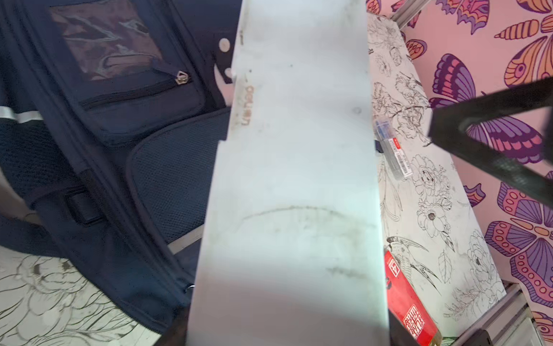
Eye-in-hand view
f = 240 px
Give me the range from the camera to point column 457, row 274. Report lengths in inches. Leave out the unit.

18.0

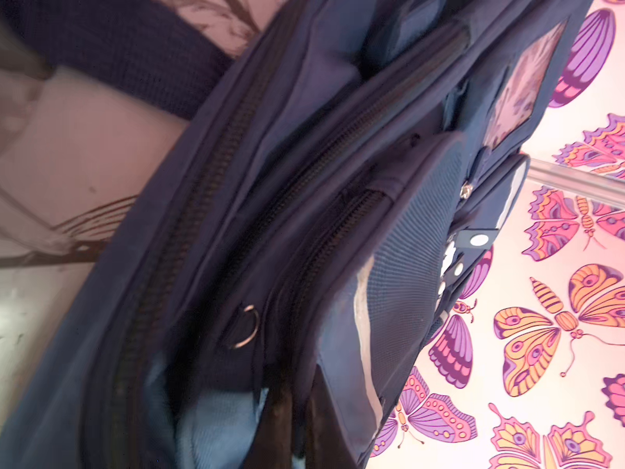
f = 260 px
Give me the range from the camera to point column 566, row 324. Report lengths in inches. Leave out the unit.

21.4

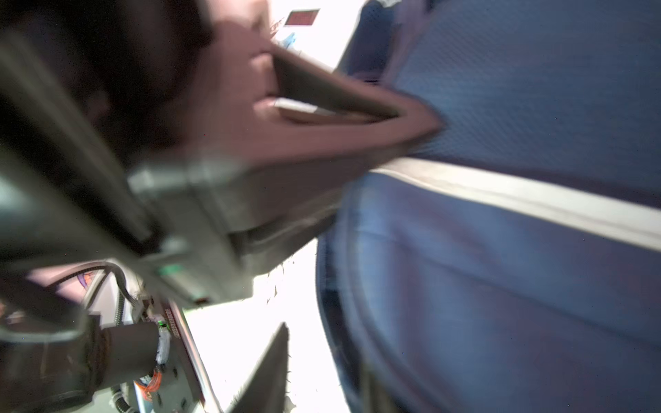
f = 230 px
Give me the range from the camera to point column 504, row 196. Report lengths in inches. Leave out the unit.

2.6

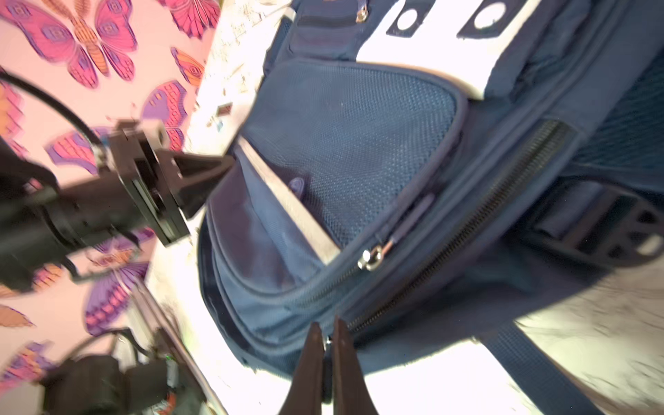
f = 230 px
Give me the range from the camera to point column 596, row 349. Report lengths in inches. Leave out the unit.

5.1

